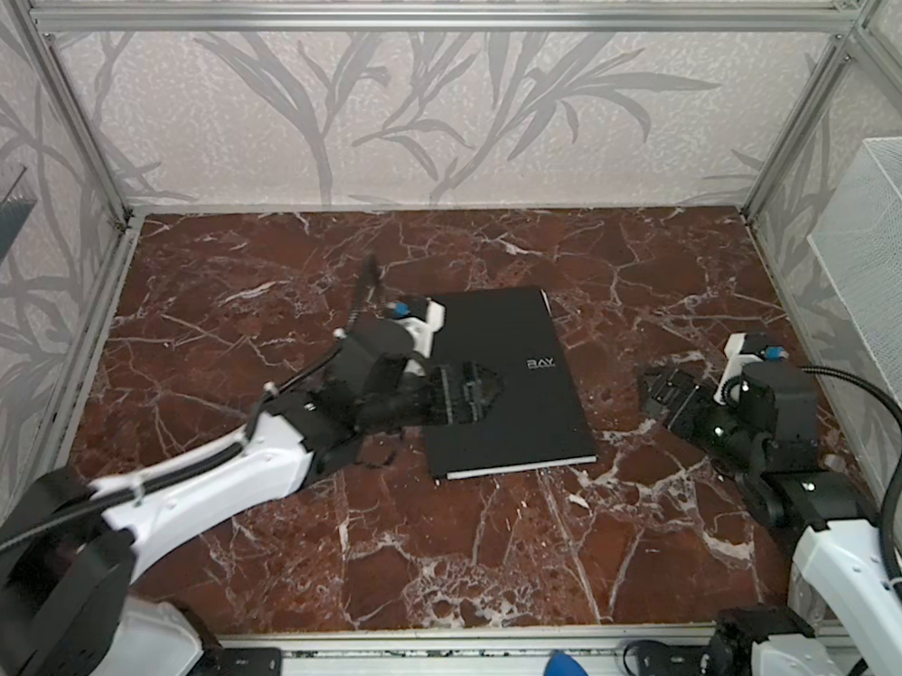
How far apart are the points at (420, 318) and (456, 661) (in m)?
0.410
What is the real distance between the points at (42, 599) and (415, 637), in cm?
49.7
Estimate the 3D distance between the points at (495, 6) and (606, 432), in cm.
64.1
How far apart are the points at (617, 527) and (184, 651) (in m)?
0.546
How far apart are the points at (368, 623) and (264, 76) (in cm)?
79.7
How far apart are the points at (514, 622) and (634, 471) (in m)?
0.269
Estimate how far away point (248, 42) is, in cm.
101.3
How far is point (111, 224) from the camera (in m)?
1.245
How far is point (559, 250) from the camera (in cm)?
118.0
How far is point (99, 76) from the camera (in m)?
1.051
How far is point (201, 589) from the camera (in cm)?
82.3
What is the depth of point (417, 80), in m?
1.072
